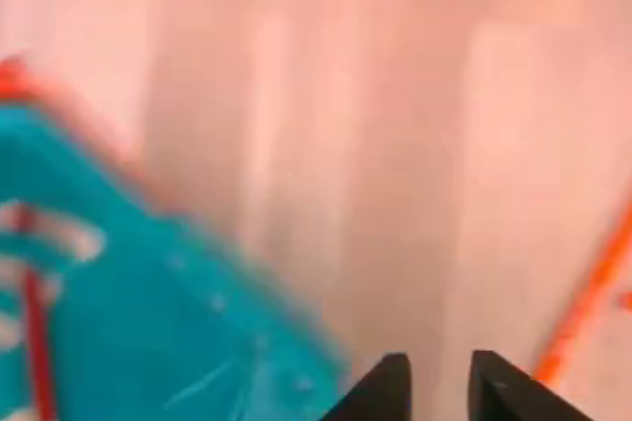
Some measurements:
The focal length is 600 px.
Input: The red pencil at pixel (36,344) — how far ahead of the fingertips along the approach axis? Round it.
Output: roughly 14 centimeters
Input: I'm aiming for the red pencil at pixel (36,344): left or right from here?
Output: left
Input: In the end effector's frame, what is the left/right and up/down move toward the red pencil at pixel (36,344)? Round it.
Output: left by 16 centimeters, down by 6 centimeters
